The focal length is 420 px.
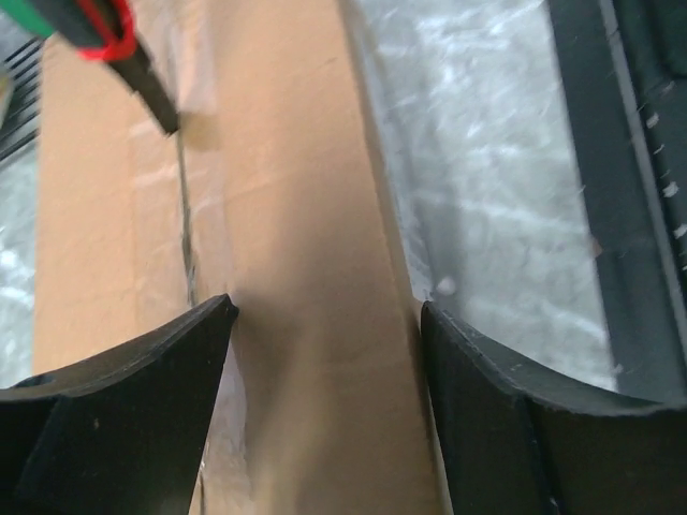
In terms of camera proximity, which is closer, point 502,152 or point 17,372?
point 502,152

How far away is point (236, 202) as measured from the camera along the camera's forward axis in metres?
0.157

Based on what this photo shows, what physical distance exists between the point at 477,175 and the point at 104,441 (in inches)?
8.49

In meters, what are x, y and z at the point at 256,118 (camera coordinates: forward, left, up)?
(0.161, 0.033, 0.055)

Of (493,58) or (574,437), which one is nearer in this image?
(574,437)

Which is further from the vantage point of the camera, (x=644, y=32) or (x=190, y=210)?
(x=644, y=32)

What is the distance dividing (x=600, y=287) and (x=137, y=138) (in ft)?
0.748

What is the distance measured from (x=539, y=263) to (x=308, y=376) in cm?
14.2

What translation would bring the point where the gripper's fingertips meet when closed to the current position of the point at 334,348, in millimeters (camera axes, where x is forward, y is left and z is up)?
(-15, -3, -10)

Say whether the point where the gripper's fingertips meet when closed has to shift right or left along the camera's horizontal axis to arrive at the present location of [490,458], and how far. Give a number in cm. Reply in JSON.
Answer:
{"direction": "right", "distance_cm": 3.5}

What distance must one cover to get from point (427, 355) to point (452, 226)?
11.6cm

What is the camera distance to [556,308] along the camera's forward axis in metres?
0.209

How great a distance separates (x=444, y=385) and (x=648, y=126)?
0.190 meters

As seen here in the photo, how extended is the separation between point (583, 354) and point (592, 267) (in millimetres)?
43

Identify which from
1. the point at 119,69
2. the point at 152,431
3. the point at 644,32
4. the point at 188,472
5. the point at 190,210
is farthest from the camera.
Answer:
the point at 644,32

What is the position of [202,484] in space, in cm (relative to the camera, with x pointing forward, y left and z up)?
(14.2, 4.8, -7.7)

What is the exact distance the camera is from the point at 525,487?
0.221 feet

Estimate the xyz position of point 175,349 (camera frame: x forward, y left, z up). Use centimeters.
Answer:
(10.1, 4.0, -2.2)

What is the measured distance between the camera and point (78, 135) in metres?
0.194

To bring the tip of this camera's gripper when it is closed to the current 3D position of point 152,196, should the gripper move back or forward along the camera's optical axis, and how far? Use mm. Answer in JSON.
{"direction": "forward", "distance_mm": 23}

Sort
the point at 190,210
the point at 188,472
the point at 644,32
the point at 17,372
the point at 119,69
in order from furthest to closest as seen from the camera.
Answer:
1. the point at 17,372
2. the point at 644,32
3. the point at 190,210
4. the point at 119,69
5. the point at 188,472

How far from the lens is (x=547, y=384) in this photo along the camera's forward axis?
7.8 centimetres

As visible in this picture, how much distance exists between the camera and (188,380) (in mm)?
110

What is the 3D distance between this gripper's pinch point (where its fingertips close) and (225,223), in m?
0.050

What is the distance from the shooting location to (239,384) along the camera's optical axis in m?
0.144

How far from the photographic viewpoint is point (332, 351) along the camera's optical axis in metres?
0.134

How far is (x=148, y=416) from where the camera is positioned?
88 millimetres
